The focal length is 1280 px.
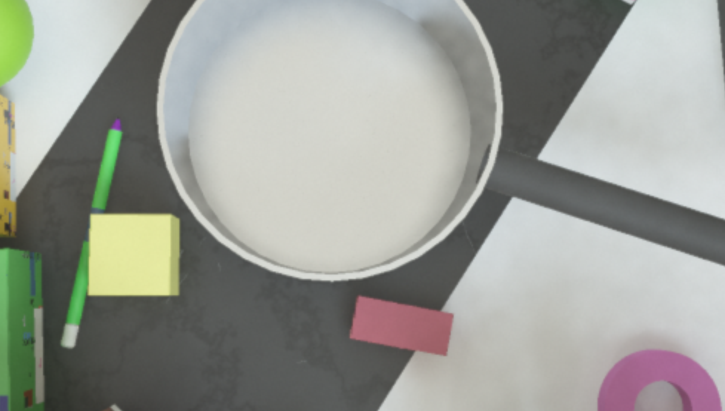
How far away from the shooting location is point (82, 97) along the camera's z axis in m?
0.72

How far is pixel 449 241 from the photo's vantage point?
0.72m

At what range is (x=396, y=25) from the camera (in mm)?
727

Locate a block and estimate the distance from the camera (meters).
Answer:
(134,255), 0.676 meters

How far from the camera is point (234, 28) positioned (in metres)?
0.72

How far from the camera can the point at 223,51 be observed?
723mm

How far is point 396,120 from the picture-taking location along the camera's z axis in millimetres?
723

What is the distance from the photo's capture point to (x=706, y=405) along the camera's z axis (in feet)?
2.30

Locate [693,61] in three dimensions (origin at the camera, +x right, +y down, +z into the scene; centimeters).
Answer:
(19.0, -8.3, 73.5)

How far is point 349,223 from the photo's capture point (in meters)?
0.72

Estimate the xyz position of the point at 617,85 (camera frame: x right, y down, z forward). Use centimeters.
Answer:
(14.6, -6.9, 73.3)

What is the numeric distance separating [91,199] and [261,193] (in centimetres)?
9.5
